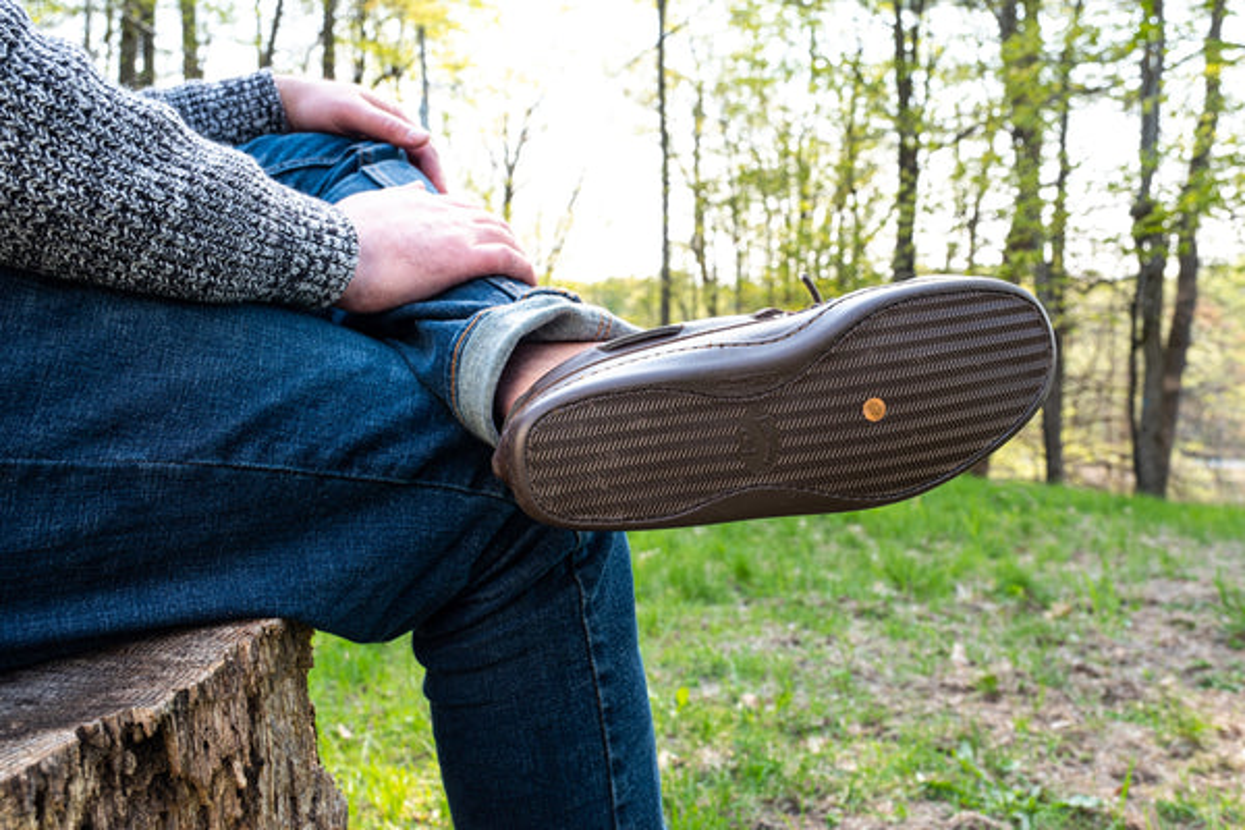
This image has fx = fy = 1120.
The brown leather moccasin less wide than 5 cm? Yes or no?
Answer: no
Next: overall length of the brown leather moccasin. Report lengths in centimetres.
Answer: The true length of the brown leather moccasin, not its pixel size, is 29.4 cm.
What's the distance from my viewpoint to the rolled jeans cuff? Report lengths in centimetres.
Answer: The rolled jeans cuff is at a depth of 56.9 cm.
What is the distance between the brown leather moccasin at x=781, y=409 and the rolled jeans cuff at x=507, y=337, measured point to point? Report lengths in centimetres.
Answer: Straight-line distance, the brown leather moccasin at x=781, y=409 to the rolled jeans cuff at x=507, y=337: 14.6 cm.
